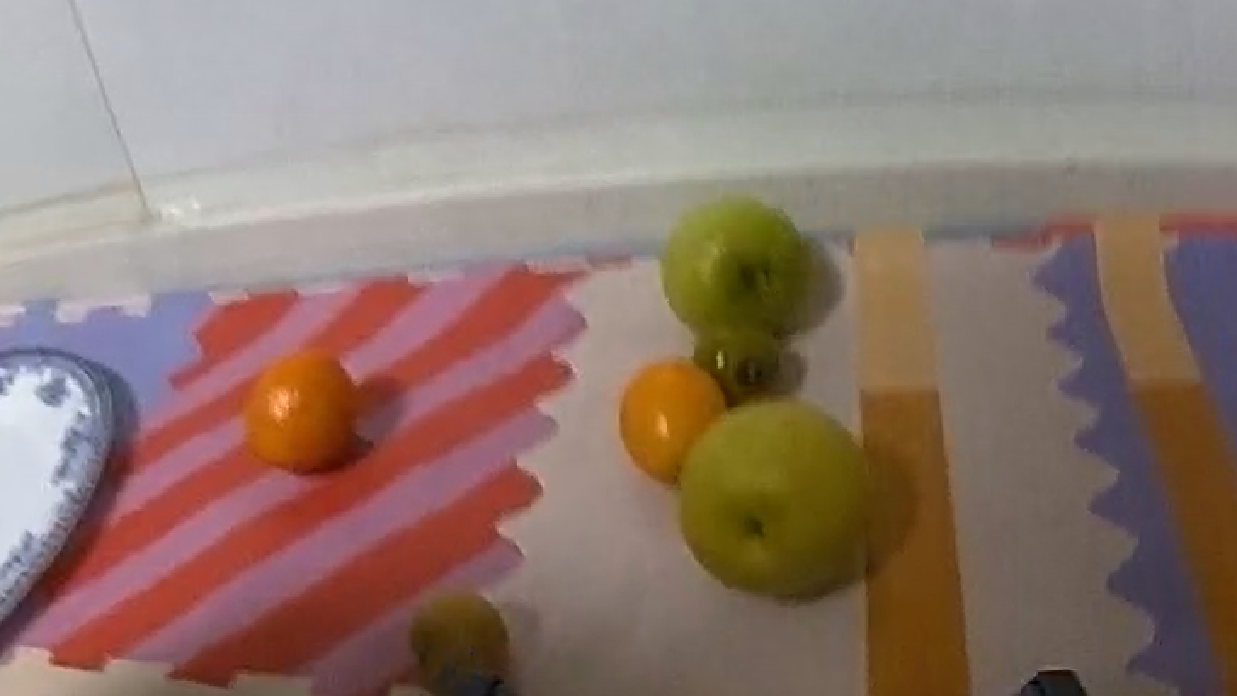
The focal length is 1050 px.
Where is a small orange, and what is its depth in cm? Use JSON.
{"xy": [667, 402], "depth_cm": 29.8}
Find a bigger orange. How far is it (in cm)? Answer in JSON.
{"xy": [300, 410], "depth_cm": 31.0}
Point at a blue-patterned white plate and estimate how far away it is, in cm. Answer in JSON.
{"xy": [5, 441], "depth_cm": 35.5}
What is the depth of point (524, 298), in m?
0.383
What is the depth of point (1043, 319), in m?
0.353
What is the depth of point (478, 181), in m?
0.385
